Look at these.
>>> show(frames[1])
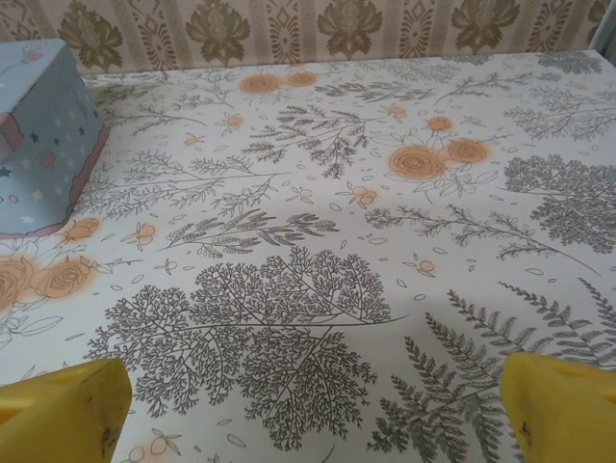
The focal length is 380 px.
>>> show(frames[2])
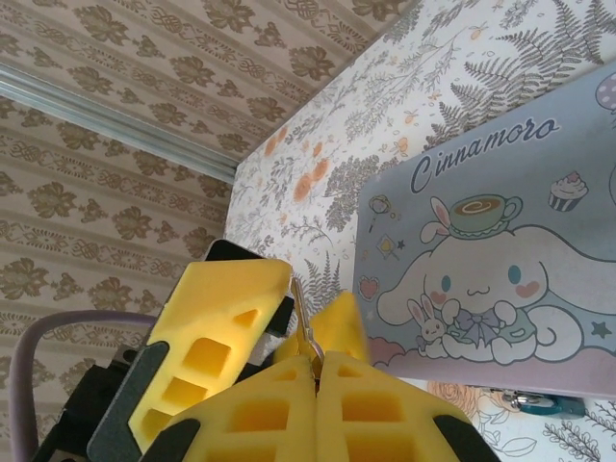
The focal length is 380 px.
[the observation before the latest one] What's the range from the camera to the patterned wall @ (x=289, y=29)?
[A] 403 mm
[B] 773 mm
A
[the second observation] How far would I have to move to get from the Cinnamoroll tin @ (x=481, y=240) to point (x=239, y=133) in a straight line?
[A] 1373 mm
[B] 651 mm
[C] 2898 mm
B
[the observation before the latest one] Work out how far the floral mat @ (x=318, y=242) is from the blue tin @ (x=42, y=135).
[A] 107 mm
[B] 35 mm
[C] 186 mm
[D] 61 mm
C
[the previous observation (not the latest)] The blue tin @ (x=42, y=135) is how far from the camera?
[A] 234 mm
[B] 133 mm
A
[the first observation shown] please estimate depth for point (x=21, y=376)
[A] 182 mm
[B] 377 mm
A
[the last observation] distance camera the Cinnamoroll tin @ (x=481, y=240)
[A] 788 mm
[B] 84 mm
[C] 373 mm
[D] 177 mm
D
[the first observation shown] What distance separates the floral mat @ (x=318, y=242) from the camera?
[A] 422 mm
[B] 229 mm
B
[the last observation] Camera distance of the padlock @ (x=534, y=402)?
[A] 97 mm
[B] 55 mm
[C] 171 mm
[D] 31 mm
C
